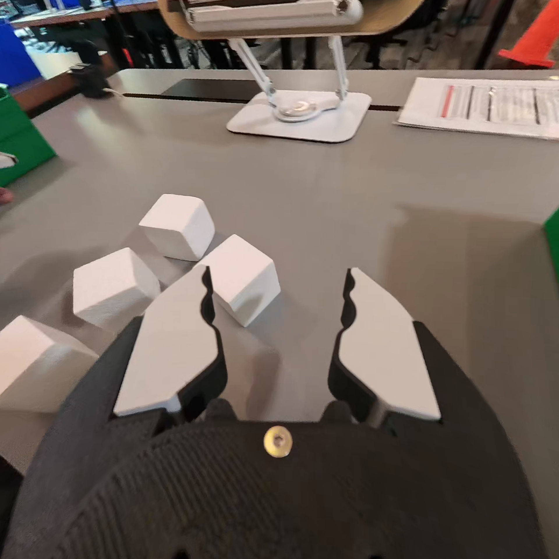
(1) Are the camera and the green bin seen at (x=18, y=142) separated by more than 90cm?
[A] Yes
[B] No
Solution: B
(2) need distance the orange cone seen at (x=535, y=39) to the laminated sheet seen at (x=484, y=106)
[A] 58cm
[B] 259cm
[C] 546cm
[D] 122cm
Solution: B
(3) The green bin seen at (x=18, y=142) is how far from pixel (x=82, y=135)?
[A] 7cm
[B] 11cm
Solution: B
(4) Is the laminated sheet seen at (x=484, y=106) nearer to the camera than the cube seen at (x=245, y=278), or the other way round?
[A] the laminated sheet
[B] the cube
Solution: B
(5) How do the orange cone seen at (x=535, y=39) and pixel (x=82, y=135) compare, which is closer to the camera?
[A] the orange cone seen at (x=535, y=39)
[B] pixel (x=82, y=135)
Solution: B
